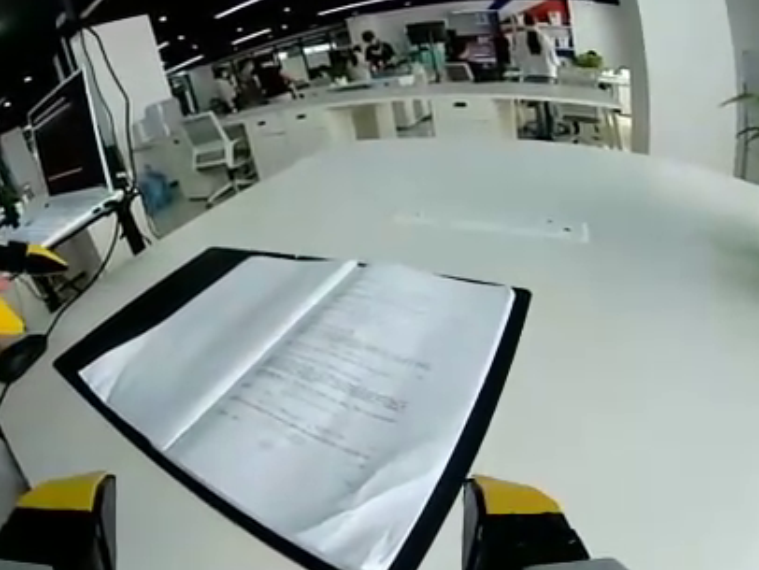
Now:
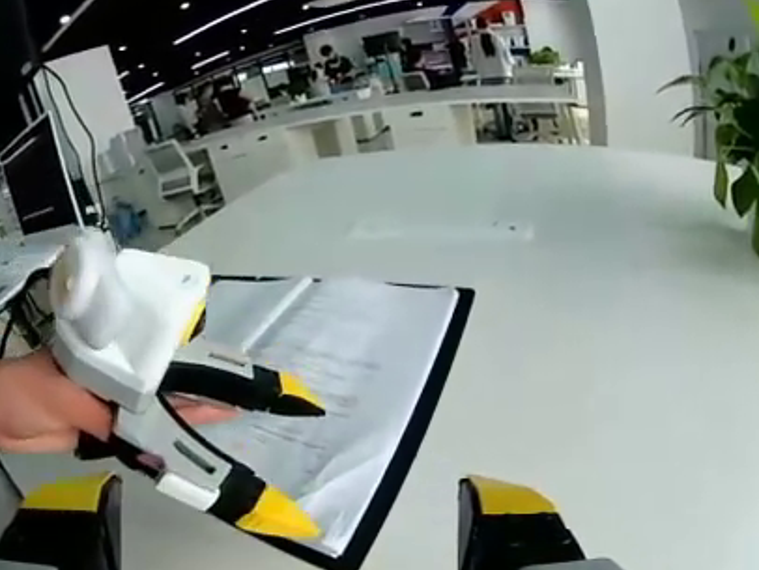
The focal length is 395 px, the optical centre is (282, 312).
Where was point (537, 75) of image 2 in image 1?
[581, 78]
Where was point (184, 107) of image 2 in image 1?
[222, 81]
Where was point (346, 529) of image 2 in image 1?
[388, 554]
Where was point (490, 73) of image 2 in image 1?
[534, 71]
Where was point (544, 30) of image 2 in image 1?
[590, 34]
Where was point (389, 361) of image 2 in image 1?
[442, 362]
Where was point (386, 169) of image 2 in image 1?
[431, 156]
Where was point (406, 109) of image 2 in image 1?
[450, 99]
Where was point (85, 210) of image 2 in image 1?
[115, 174]
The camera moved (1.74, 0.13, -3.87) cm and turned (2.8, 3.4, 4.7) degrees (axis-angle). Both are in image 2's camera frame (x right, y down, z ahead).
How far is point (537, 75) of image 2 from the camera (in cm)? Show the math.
Match in image 1: (581, 78)
Lens distortion: too large to triangulate
Depth ~ 307.3 cm
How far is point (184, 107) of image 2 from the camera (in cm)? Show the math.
Match in image 1: (222, 81)
Lens distortion: too large to triangulate
Depth ~ 494.7 cm
